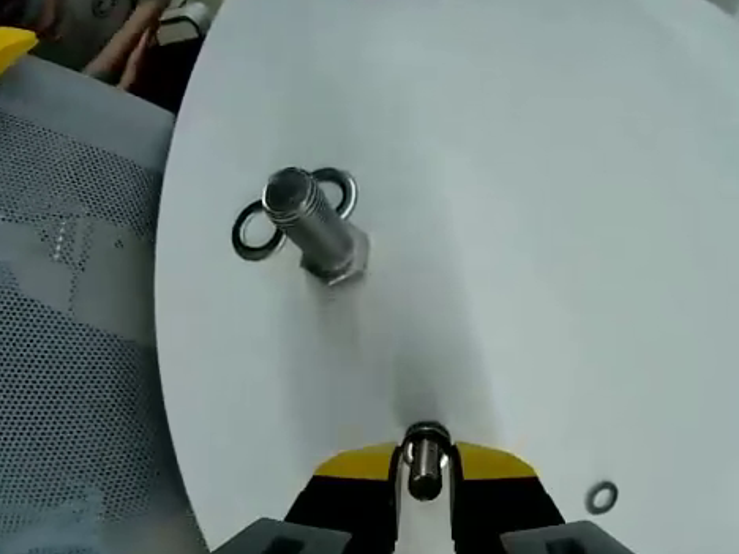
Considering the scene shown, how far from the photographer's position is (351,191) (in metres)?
0.173

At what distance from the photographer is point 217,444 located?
15.2 cm

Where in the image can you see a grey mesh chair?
(26, 314)

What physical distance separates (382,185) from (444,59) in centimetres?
11.5

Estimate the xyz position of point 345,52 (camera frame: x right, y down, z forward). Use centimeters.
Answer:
(-2.3, -17.0, 21.2)

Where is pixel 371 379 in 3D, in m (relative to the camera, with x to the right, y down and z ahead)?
(0.001, 0.046, 0.147)

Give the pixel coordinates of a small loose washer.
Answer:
(603,497)

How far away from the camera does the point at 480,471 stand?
3.05 inches

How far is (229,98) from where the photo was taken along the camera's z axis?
0.727 feet

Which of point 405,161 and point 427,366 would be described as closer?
point 427,366

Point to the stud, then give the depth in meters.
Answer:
[313,223], 0.108 meters

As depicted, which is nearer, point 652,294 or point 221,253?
point 652,294

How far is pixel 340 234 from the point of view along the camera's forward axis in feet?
0.418

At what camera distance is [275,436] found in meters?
0.148

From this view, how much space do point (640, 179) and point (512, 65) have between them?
0.116m

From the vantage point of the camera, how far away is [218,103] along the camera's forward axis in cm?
22.3

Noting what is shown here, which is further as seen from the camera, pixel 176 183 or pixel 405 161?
pixel 176 183

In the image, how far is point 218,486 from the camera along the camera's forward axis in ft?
0.478

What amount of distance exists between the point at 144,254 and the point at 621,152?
1.099 feet

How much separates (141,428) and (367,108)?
0.258 meters
